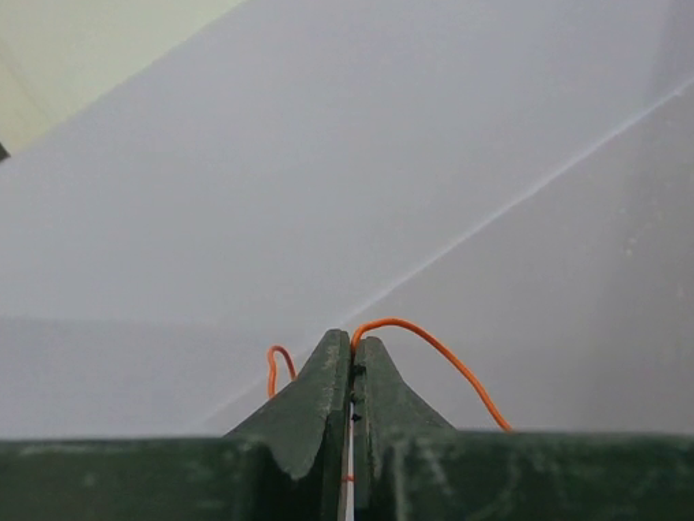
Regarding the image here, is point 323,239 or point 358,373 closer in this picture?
point 358,373

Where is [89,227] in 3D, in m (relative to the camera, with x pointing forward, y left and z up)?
(0.643, 0.278, 0.035)

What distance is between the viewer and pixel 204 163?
651mm

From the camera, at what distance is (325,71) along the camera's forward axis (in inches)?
25.92

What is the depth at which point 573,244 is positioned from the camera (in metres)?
0.681

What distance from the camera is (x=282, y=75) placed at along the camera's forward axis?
655 mm

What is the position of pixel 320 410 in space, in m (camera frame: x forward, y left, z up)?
(0.092, 0.004, -0.024)

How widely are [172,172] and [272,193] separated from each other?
11.0cm

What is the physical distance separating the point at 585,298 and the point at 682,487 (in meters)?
0.701

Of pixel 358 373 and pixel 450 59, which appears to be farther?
pixel 450 59

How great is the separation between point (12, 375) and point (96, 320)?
0.351ft

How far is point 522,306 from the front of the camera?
67.8 cm

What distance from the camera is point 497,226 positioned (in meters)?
0.676

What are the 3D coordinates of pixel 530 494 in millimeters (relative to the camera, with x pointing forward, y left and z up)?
(32, -10, -13)

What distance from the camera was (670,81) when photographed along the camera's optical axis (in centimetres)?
68.4

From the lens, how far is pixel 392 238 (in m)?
0.669

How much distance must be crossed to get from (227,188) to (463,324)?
1.008ft

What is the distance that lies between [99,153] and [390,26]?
1.139 feet

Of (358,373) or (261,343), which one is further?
(261,343)

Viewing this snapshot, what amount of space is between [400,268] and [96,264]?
0.334m

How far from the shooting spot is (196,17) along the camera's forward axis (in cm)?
76.7
